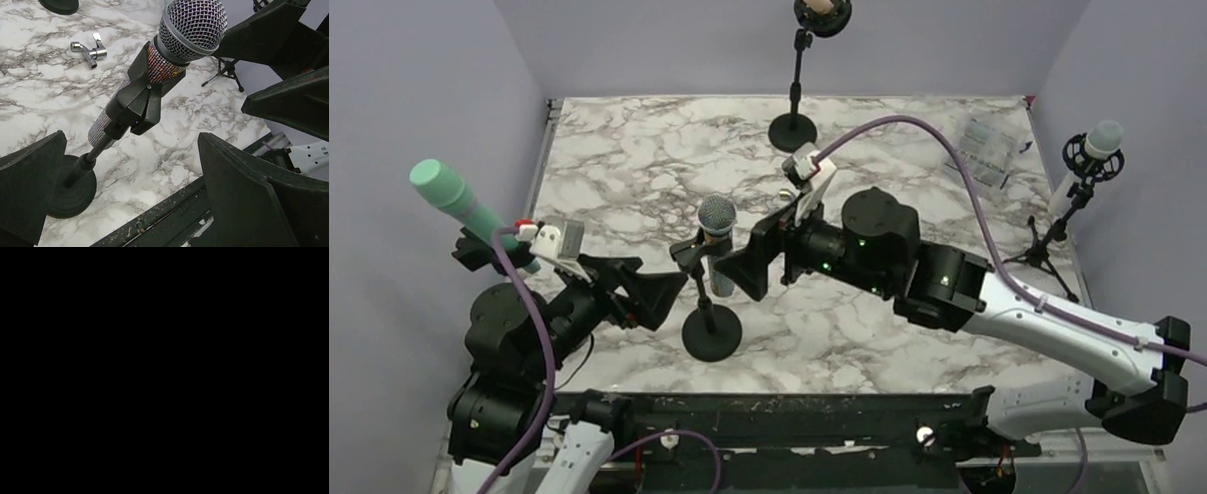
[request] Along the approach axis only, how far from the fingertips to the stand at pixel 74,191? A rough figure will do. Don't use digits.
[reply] seven centimetres
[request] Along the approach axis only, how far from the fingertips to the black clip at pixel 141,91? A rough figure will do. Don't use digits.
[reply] four centimetres
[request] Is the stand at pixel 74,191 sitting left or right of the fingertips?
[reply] left
